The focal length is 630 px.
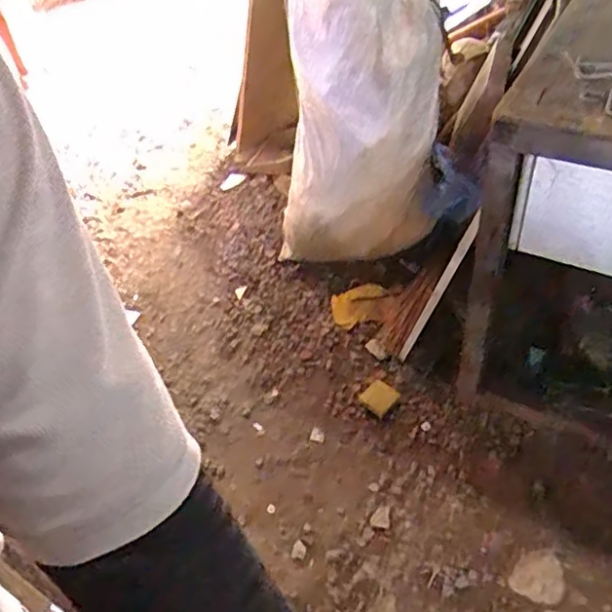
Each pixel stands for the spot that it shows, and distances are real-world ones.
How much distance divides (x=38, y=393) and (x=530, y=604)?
1266 mm

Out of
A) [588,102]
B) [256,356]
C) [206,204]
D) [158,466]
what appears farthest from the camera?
[206,204]

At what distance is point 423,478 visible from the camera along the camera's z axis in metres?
1.452

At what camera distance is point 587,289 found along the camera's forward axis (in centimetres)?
127.9

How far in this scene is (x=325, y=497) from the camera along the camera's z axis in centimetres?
139.2

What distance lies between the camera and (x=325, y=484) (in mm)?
1419

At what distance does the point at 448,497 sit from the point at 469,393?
253mm

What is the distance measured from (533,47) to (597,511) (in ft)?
3.410

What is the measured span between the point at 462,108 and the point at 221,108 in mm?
929

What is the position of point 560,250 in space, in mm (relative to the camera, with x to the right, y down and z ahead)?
(476, -103, 1174)

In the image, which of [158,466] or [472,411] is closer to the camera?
[158,466]

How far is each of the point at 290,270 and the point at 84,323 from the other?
5.085 feet

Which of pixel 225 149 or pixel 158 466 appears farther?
pixel 225 149

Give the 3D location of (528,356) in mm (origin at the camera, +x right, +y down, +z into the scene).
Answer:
(509, 114, 1447)

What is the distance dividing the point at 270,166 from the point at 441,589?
4.494 feet

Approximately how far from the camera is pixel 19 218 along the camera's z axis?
9.82 inches

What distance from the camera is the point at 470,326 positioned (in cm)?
151.2

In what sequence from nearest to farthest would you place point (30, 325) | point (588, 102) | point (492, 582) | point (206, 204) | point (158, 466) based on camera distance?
point (30, 325), point (158, 466), point (588, 102), point (492, 582), point (206, 204)

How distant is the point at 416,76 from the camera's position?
4.730ft

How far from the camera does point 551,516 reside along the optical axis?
137.5cm

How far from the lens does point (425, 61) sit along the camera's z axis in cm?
142.4

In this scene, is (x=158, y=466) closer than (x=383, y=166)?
Yes

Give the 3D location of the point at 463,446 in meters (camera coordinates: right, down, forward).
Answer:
(0.372, 0.332, 1.505)
